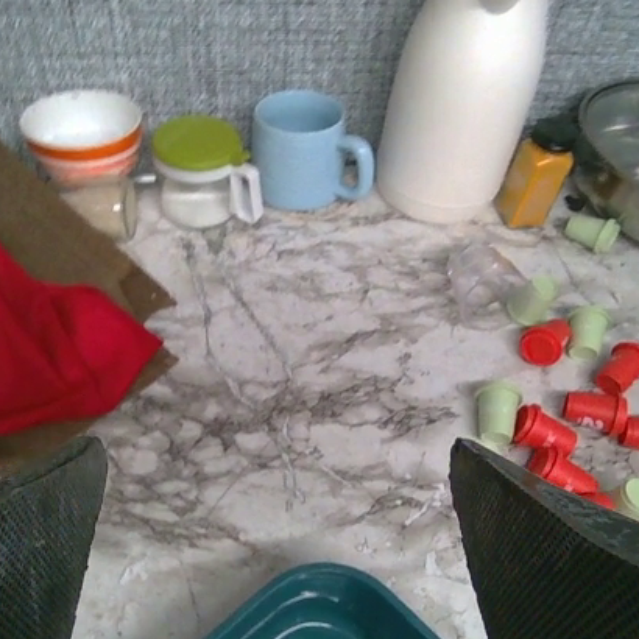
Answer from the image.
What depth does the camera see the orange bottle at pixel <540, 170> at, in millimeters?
589 millimeters or so.
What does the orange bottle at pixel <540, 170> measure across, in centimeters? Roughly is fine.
5 centimeters
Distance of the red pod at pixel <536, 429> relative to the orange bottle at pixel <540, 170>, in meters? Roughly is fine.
Close to 0.28 meters.
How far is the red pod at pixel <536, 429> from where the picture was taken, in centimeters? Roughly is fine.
It's 46 centimeters away.
